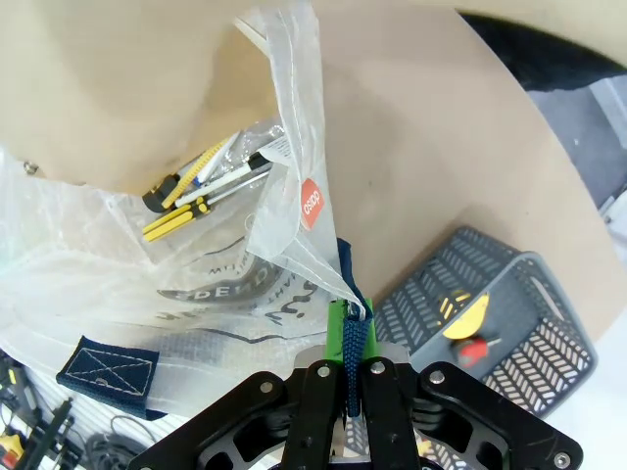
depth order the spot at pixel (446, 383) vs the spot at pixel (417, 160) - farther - The spot at pixel (417, 160)
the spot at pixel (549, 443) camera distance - 6.5 centimeters
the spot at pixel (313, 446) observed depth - 7.5 centimeters
